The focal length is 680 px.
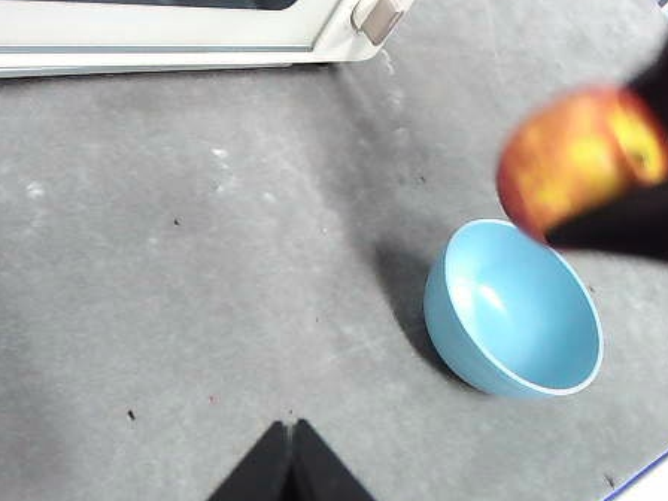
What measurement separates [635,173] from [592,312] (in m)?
0.192

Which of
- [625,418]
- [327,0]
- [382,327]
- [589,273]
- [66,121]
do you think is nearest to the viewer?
[66,121]

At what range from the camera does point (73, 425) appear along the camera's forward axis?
31.4 centimetres

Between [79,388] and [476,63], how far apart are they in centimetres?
50.8

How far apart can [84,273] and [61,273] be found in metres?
0.011

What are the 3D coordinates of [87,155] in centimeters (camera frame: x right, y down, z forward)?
(-14.8, -5.7, 40.0)

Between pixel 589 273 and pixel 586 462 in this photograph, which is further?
pixel 589 273

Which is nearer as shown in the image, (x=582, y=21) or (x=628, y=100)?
(x=628, y=100)

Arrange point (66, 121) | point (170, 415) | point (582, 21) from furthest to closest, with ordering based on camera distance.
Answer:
point (582, 21), point (66, 121), point (170, 415)

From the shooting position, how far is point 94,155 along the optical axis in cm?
40.3

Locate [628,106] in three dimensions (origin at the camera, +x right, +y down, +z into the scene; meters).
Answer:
(0.123, -0.060, 0.296)

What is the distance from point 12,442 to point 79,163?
170 mm

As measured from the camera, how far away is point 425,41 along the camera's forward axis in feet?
2.155

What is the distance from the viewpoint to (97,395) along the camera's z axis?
0.327 meters

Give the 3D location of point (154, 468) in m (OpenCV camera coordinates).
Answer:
(-0.087, 0.106, 0.322)

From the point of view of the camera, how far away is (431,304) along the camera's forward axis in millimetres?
433

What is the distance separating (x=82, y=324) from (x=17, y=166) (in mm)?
103

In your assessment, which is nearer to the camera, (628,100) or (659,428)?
(628,100)

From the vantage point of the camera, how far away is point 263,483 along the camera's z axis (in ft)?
0.309

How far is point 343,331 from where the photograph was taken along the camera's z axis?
425mm

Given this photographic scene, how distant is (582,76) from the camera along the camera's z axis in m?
0.774

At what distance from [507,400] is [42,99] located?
35.7 centimetres

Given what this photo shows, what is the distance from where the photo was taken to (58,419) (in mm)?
312
